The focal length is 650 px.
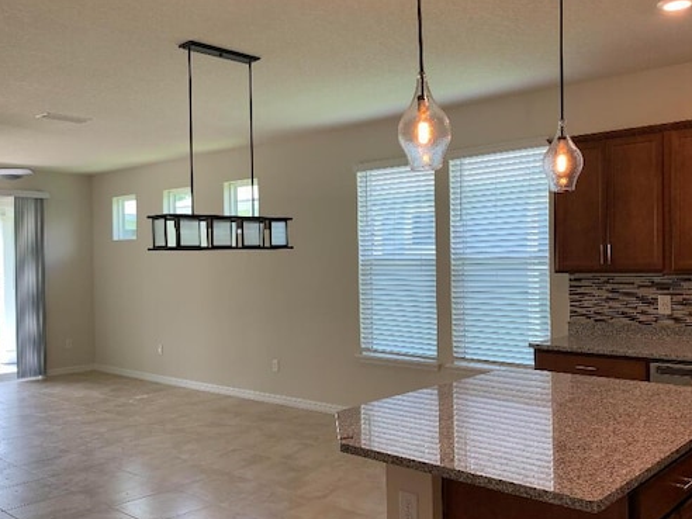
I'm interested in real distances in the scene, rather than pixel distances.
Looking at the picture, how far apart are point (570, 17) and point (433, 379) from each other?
313 cm

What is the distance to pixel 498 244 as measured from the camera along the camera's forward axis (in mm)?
5000

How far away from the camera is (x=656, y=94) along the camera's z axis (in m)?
4.18

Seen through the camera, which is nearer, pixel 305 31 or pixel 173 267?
pixel 305 31

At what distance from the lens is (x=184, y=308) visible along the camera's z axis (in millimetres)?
7844

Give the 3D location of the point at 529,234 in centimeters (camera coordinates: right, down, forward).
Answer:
(138, -19, 483)

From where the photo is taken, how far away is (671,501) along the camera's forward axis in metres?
1.92

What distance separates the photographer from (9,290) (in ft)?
28.1

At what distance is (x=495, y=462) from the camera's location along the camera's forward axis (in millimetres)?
1773

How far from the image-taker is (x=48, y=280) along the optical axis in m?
8.83

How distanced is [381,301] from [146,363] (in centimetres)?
401

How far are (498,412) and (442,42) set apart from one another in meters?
2.19

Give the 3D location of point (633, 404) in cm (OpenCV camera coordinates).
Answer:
(109, 55, 242)

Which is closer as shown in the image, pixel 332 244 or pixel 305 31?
pixel 305 31

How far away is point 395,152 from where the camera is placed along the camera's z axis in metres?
5.66

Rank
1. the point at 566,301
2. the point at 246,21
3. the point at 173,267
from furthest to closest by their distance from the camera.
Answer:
the point at 173,267 > the point at 566,301 > the point at 246,21

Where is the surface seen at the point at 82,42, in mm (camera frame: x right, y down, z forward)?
(-1442, -1186, 3579)

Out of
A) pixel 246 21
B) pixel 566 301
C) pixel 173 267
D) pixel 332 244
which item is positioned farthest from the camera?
pixel 173 267

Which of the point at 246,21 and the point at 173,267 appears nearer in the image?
the point at 246,21

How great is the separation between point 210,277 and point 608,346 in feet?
15.8

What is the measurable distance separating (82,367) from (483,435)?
8303mm

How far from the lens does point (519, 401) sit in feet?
8.26

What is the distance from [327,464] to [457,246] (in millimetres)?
1982
